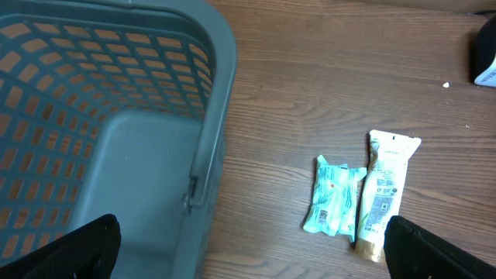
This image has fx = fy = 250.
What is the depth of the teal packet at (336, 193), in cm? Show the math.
Real span: about 11.4 cm
Edges: (328, 234), (342, 164)
Span in pixels = sqrt((342 - 328)^2 + (234 - 164)^2) = 71 px
Distance = focal length * real span / span in pixels = 250 * 11.4 / 71 = 40.1 cm
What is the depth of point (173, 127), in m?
0.455
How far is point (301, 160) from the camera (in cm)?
45.3
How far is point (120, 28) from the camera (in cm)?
24.8
